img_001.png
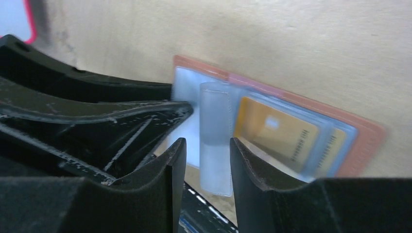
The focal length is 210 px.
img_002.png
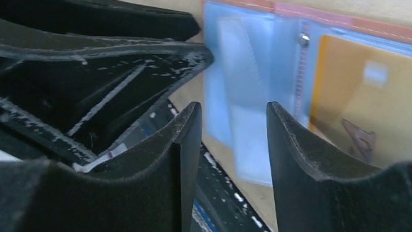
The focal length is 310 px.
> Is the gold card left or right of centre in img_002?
Right
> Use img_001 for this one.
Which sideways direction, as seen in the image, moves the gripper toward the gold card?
Right
